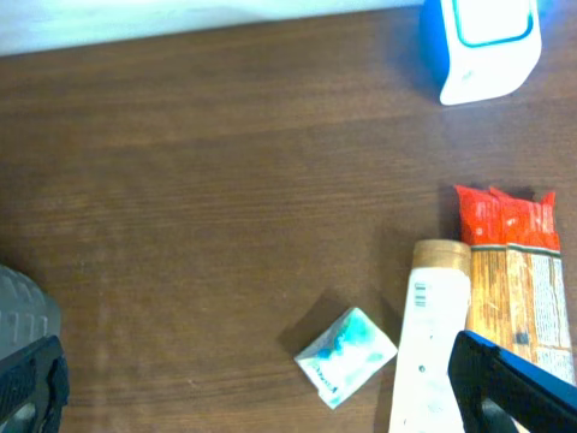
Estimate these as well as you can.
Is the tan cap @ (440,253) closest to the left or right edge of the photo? Right.
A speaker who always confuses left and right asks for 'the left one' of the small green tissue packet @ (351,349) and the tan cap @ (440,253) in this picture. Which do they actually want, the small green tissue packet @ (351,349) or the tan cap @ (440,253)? The tan cap.
